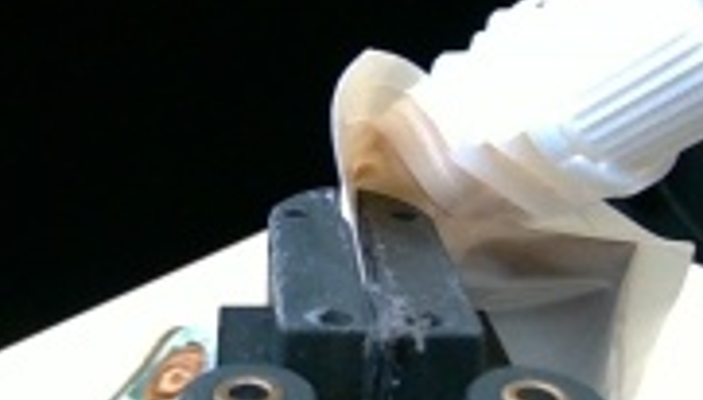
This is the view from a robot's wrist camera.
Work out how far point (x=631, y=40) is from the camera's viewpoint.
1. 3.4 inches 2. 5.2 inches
1.
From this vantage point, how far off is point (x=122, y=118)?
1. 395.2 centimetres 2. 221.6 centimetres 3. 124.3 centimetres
3.
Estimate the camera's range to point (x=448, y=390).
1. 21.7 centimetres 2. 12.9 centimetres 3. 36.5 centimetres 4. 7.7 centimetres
4.
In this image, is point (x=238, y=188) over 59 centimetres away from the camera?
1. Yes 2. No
1.
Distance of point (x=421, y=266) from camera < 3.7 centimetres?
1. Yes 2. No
2.
